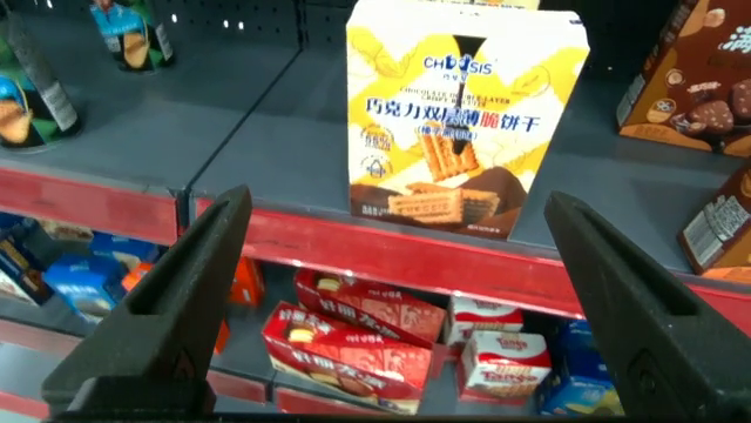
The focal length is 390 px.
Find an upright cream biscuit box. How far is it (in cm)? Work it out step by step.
Pixel: (462, 112)
Edge pixels: (347, 105), (556, 127)
Size in pixels = sqrt((556 - 347)**2 + (127 - 105)**2) = 210 px
Actual size ~ 11.0 cm
Depth = focal length * actual size / size in pixels = 390 * 11.0 / 210 = 20.4 cm
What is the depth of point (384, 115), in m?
0.21
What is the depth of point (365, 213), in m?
0.27
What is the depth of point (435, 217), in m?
0.26
